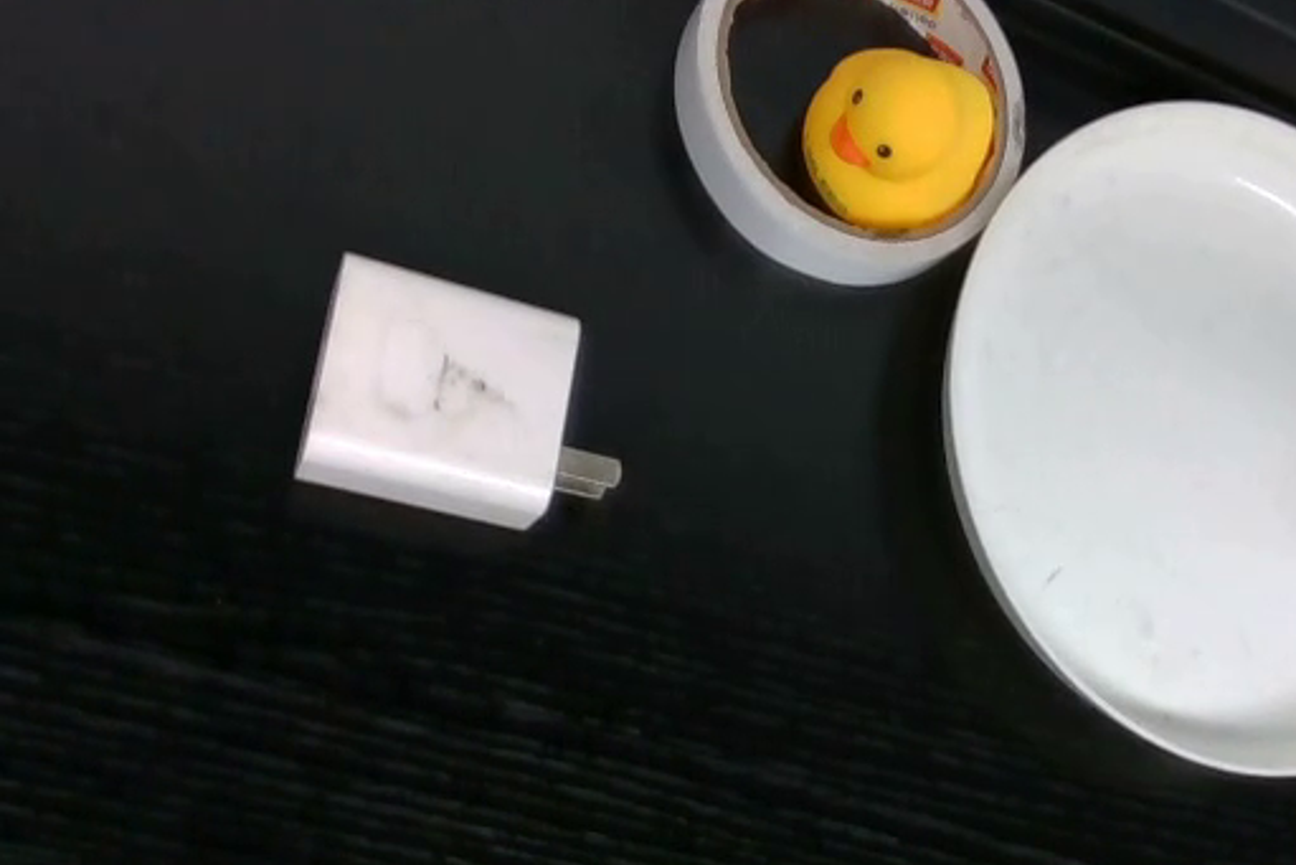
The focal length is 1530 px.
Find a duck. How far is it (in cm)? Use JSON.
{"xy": [899, 125], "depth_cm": 39.4}
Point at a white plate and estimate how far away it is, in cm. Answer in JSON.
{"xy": [1231, 455], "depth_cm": 45.9}
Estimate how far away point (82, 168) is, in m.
0.345
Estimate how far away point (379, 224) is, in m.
0.370
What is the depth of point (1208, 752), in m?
0.417
